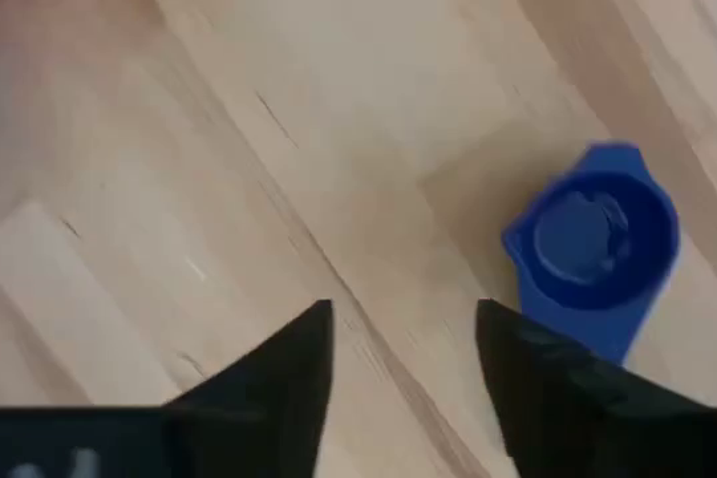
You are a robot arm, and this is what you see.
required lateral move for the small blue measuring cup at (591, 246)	right
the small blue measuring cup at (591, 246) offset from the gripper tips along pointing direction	2 in
